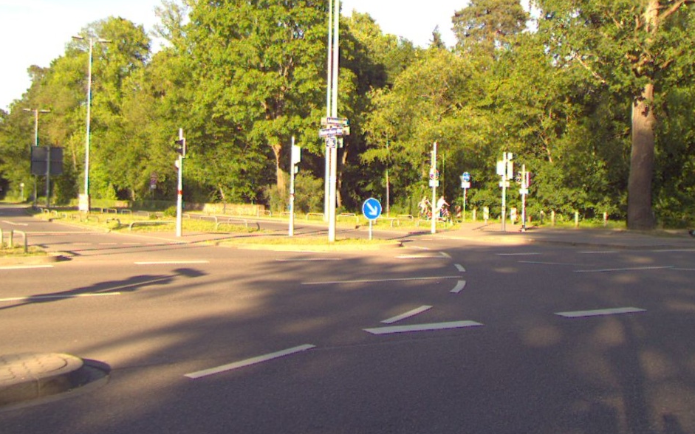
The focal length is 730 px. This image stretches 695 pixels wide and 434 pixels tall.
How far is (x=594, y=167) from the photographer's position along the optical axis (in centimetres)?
4562

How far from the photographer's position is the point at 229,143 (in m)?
60.3

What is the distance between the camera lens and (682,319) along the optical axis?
842 cm

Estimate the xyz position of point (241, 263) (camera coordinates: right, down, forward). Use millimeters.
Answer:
(-1831, 761, 12345)

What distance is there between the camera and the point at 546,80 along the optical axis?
50.5 meters

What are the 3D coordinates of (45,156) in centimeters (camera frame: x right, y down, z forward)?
(-2372, -449, 5519)

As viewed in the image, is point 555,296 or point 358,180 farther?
point 358,180

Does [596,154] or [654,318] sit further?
[596,154]

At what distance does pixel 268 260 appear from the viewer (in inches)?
511

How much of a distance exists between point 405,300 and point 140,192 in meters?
70.4

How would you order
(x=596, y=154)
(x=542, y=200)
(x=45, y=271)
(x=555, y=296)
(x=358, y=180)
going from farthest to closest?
(x=358, y=180), (x=542, y=200), (x=596, y=154), (x=45, y=271), (x=555, y=296)

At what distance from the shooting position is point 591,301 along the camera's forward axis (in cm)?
947

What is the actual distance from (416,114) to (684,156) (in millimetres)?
17393

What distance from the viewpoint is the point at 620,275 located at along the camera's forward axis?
12431mm

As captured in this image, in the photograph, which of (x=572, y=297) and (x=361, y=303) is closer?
(x=361, y=303)

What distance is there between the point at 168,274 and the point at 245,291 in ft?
6.54

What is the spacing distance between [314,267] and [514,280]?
317 centimetres

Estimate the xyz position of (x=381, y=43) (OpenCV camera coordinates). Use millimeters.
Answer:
(3291, -16701, 72665)

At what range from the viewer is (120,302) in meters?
8.14

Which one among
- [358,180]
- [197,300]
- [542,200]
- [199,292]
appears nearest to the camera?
[197,300]

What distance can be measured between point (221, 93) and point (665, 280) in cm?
4524

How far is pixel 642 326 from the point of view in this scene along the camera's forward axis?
7941mm

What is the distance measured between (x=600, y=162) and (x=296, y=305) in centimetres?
4140
